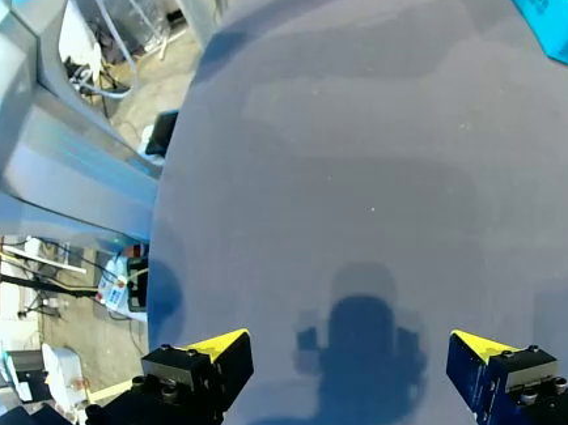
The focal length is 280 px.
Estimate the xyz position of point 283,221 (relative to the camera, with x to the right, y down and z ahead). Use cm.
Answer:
(-0.1, 1.0, 31.5)

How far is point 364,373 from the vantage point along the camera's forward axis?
24.5 cm

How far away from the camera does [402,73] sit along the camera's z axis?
32.6 centimetres

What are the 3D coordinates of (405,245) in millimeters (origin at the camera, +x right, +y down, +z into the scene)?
(126, 34, 268)

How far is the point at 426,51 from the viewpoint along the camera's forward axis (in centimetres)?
32.7

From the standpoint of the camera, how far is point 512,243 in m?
0.228

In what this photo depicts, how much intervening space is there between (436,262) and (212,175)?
29.7cm

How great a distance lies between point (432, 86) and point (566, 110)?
0.783ft

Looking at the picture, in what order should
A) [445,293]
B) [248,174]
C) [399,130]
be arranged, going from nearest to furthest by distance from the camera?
[445,293] → [399,130] → [248,174]

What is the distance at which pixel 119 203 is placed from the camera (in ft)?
2.062

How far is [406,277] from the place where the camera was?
25.9cm

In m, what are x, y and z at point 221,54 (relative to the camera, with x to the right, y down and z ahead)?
(-0.130, -0.288, 0.441)

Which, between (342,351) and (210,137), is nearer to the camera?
(342,351)

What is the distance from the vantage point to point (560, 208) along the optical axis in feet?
0.699

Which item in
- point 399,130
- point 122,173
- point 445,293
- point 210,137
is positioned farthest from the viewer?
point 122,173

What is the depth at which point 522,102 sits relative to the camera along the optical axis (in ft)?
0.858

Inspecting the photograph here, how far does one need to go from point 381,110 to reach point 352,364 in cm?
30.4

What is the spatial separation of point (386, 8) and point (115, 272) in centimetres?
112.6

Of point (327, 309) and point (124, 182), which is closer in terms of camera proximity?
point (327, 309)

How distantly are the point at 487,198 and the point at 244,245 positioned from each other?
291 mm

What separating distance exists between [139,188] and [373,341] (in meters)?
0.681

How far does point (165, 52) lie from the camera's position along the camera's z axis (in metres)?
1.877
